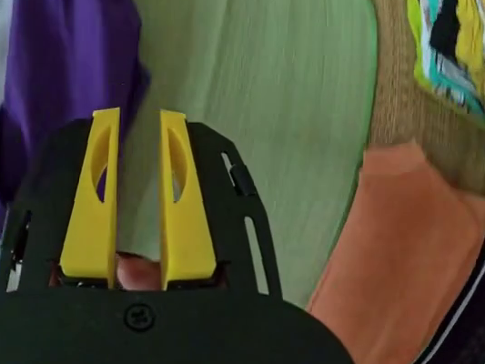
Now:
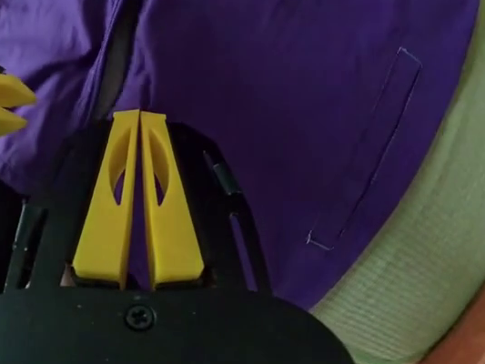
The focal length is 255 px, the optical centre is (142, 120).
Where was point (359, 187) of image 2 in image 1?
hidden
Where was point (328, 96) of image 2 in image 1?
hidden
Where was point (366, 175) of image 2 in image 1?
hidden
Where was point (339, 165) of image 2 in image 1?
hidden
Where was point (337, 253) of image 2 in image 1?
hidden
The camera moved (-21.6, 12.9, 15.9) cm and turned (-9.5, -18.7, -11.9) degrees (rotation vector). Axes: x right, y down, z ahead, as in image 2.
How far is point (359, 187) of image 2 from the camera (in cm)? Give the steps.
Same point in image 1: hidden, so can't triangulate
Estimated depth ≈ 16.8 cm
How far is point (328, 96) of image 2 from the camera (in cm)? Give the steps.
Same point in image 1: hidden, so can't triangulate
Estimated depth ≈ 17.9 cm
